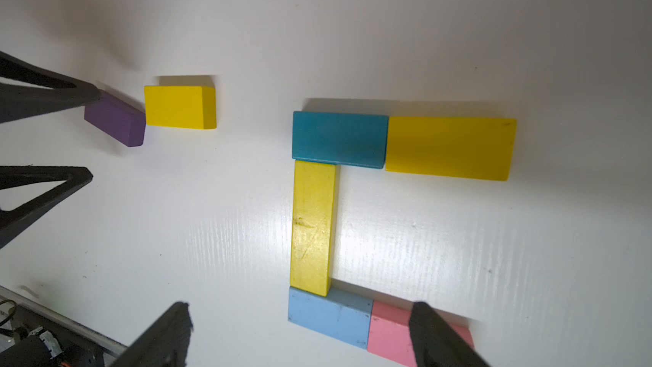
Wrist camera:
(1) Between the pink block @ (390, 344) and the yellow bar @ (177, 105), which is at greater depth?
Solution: yellow bar
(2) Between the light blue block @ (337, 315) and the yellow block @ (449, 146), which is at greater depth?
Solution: light blue block
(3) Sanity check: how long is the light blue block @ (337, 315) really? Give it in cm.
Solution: 5.8
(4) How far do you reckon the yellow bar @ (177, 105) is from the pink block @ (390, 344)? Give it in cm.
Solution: 21.9
